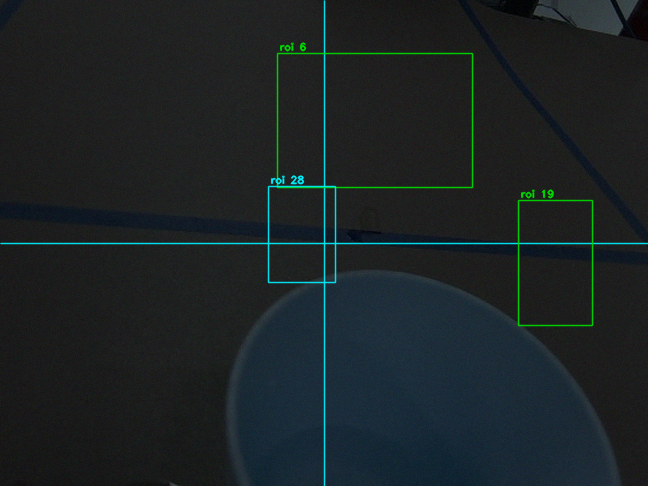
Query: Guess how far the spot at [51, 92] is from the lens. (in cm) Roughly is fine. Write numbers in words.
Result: thirty-one centimetres
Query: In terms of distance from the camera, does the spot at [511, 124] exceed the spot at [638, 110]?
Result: no
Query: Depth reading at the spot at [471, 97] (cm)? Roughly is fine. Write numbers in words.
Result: forty-three centimetres
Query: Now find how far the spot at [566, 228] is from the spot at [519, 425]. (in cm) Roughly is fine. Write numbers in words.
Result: twenty-two centimetres
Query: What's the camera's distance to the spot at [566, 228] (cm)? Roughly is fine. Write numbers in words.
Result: thirty-two centimetres
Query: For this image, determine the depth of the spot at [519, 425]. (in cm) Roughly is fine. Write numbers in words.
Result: thirteen centimetres
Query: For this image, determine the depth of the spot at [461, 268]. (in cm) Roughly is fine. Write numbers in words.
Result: twenty-eight centimetres
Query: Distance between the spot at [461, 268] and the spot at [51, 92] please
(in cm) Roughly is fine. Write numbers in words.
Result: twenty-four centimetres
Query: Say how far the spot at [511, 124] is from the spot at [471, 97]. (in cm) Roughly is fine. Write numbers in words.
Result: four centimetres
